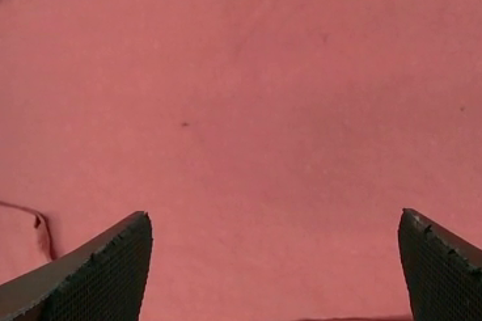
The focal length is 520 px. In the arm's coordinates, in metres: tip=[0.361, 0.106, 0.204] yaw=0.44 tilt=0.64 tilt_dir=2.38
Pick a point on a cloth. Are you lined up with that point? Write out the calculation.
Cloth: at (274, 75)
Spot straight below the gripper: (356, 91)
Error right in the picture ≈ -0.053 m
Error up in the picture ≈ 0.009 m
Picture right, in the arm's axes = (cos(yaw), sin(yaw)) = (cos(0.44), sin(0.44)) = (0.905, 0.426)
Picture up, in the arm's axes = (-sin(yaw), cos(yaw)) = (-0.426, 0.905)
Move = error right × picture right + error up × picture up = -0.053 × (0.905, 0.426) + 0.009 × (-0.426, 0.905) = (-0.052, -0.014) m
Goal = tip + move = (0.361, 0.106) + (-0.052, -0.014) = (0.309, 0.092) m
Distance to move = √((-0.052)² + (-0.014)²) = 0.054 m
Lined up (within 0.02 m)? 0.054 ≥ 0.02, so no
